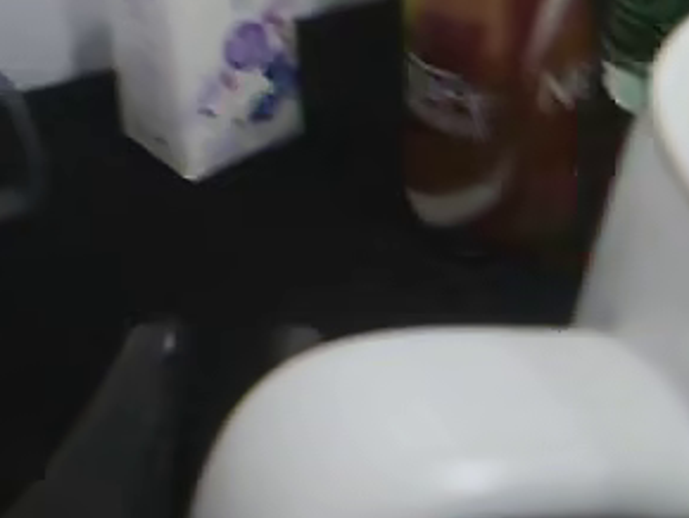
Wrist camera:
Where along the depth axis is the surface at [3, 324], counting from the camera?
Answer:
~32.9 cm
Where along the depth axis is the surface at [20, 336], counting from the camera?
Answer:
~32.4 cm
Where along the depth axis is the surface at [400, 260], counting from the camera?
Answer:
~35.7 cm
